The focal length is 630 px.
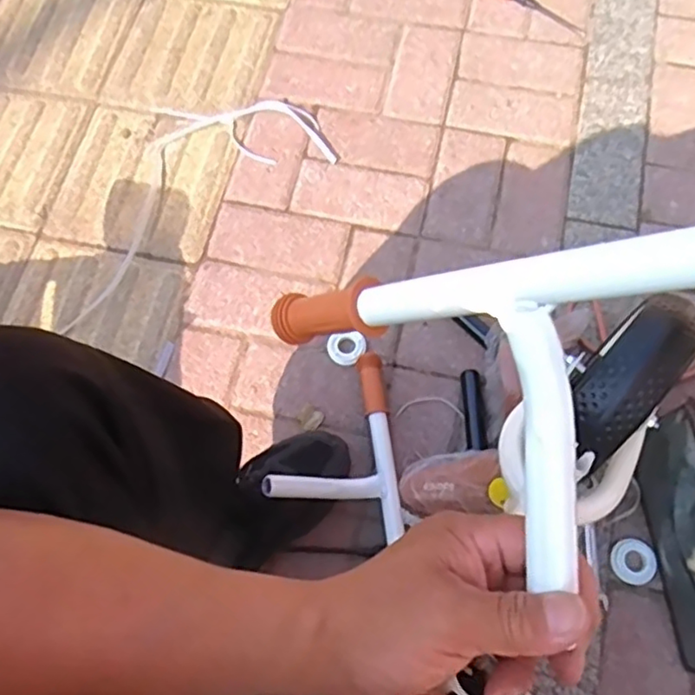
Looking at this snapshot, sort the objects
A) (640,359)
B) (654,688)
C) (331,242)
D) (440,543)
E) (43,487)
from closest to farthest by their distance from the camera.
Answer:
(440,543) → (43,487) → (640,359) → (654,688) → (331,242)

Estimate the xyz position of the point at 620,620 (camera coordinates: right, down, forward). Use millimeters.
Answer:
(315, 315, 731)

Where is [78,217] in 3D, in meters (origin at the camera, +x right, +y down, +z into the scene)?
(-0.390, -0.189, 0.917)

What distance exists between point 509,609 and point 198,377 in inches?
24.61

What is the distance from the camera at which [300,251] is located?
35.15 inches

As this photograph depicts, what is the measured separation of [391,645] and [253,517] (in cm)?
39.7

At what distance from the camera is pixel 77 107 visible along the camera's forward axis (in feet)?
3.19

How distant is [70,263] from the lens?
2.911ft

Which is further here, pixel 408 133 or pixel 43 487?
pixel 408 133

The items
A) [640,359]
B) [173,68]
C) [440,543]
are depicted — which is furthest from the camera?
[173,68]

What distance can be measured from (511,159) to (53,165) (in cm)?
67.9

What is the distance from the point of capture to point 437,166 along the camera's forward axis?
929 millimetres

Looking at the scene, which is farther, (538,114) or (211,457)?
(538,114)

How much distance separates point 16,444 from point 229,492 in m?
0.30

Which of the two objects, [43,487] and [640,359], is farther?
[640,359]

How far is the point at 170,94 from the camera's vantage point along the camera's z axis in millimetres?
980

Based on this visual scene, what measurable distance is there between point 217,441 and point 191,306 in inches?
12.62

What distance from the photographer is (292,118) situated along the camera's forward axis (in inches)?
37.69

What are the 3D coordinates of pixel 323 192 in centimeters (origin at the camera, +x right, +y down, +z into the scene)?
(-3.5, -22.5, 92.1)

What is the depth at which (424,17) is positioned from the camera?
40.13 inches

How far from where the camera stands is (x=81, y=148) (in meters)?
0.95

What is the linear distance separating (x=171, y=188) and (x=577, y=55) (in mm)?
656

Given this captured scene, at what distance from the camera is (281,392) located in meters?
0.82
